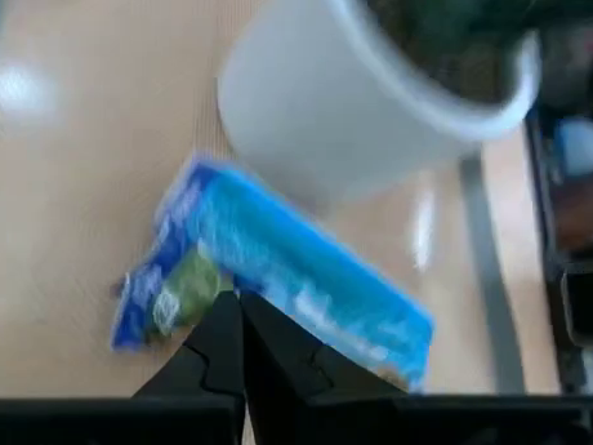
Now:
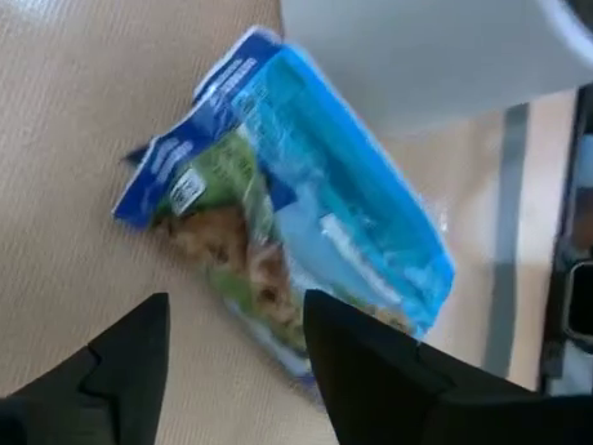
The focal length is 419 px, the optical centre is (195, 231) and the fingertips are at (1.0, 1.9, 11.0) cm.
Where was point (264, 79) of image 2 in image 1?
[210, 199]
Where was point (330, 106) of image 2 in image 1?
[270, 211]
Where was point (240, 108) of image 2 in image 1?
[196, 228]
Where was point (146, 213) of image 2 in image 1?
[138, 336]
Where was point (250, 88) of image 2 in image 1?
[200, 209]
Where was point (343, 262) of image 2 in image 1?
[320, 334]
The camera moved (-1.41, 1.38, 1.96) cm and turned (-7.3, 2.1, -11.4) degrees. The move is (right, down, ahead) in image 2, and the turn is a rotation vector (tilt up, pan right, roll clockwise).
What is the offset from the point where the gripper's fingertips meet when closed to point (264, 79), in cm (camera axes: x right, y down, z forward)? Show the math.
Same point in image 1: (210, 199)
Lens distortion: small
Without the rotation = (210, 199) rotated by (7.3, -2.1, 11.4) degrees = (206, 147)
Disparity in y = 147 - 79 = 68 px
Pixels from centre = 147 - 231 = -84 px
Depth = (focal length * move down - pixels from centre * move ahead) / disparity = (419 * 1.38 - (-84) * 1.96) / 68 = (578.22 - (-164.64)) / 68 = 742.86 / 68 = 10.9 cm
Right of the camera = (x - centre x) * depth / focal length = (264 - 195) * 10.9 / 419 = 1.8 cm
Down from the camera = (y - centre y) * depth / focal length = (79 - 231) * 10.9 / 419 = -4.0 cm
Offset = (right, down, depth) - fingertips = (1.8, -4.0, 10.9) - (1.0, 1.9, 11.0) = (0.8, -5.9, -0.1) cm
Between the fingers? no
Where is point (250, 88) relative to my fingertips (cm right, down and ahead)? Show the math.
Same point in image 1: (200, 209)
Lens distortion: small
Without the rotation = (200, 209) rotated by (7.3, -2.1, 11.4) degrees = (194, 155)
Disparity in y = 155 - 88 = 67 px
Pixels from centre = 155 - 231 = -76 px
Depth = (focal length * move down - pixels from centre * move ahead) / disparity = (419 * 1.38 - (-76) * 1.96) / 67 = (578.22 - (-148.96)) / 67 = 727.18 / 67 = 10.9 cm
Right of the camera = (x - centre x) * depth / focal length = (250 - 195) * 10.9 / 419 = 1.4 cm
Down from the camera = (y - centre y) * depth / focal length = (88 - 231) * 10.9 / 419 = -3.7 cm
Offset = (right, down, depth) - fingertips = (1.4, -3.7, 10.9) - (1.0, 1.9, 11.0) = (0.4, -5.6, -0.1) cm
Between the fingers? no
